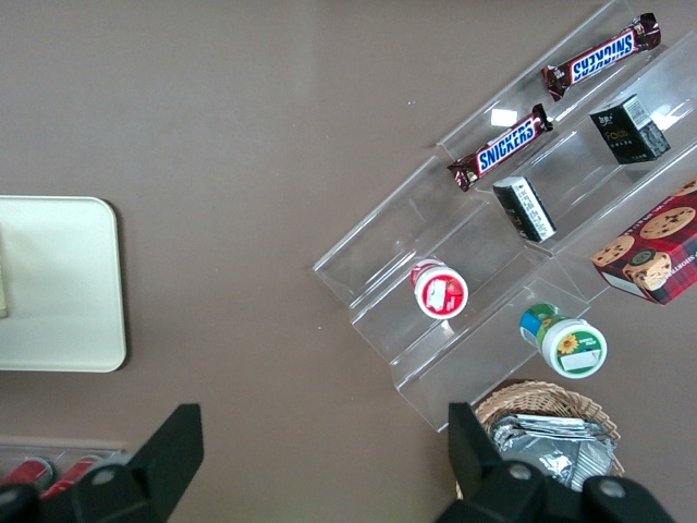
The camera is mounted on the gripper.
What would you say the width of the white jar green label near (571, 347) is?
roughly 4.4 centimeters
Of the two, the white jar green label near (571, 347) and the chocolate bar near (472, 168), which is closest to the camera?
the white jar green label
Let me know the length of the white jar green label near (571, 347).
roughly 8.1 centimeters
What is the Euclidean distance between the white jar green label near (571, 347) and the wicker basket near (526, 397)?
roughly 28.4 centimeters
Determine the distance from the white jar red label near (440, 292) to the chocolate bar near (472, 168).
roughly 18.4 centimeters
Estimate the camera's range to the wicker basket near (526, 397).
roughly 62.3 centimeters
